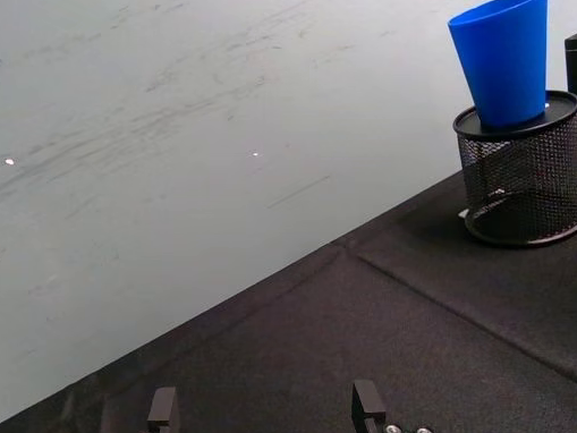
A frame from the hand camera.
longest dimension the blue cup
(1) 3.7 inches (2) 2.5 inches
(1)
